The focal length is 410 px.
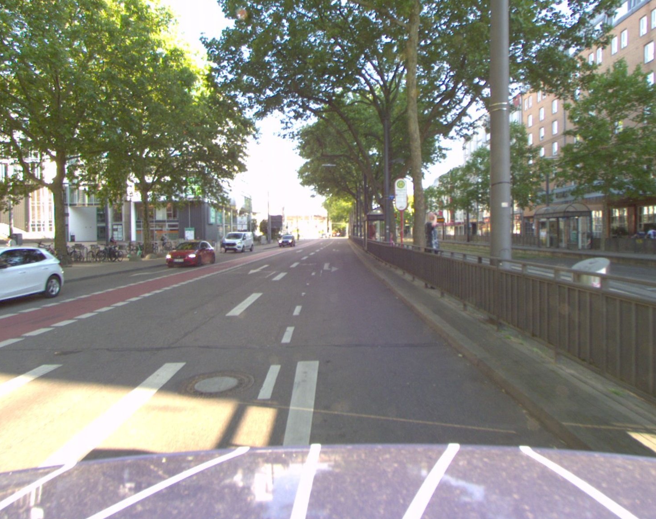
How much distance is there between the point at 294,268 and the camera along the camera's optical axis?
774 inches

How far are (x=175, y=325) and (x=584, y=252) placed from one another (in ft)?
83.0

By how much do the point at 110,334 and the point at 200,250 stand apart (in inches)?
618

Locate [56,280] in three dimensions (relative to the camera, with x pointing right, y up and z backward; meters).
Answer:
(-7.64, -0.57, -11.26)

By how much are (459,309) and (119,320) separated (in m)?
6.74

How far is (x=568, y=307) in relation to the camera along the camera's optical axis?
12.9 ft

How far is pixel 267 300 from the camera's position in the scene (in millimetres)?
10468

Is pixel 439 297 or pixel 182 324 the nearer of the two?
pixel 182 324

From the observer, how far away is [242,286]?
13395mm

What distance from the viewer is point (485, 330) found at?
629 cm

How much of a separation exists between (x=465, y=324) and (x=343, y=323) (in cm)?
213

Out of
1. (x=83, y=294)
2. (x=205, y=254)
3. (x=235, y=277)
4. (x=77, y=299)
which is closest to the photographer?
(x=77, y=299)

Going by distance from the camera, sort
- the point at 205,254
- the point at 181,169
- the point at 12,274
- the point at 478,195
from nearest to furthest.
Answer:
the point at 12,274, the point at 205,254, the point at 181,169, the point at 478,195

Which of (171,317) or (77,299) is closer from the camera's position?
(171,317)

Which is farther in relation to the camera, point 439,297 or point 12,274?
point 12,274

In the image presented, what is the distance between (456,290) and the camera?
24.3 ft

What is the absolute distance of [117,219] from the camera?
6476 cm

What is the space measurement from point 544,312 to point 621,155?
81.6 feet

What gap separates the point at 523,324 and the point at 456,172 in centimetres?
5669

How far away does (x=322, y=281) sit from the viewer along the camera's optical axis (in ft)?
46.9

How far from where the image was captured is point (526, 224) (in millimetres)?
63458

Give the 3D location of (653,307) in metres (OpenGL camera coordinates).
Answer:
(2.25, -0.32, -2.91)

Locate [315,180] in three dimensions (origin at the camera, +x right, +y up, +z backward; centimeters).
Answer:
(-143, 899, -4619)
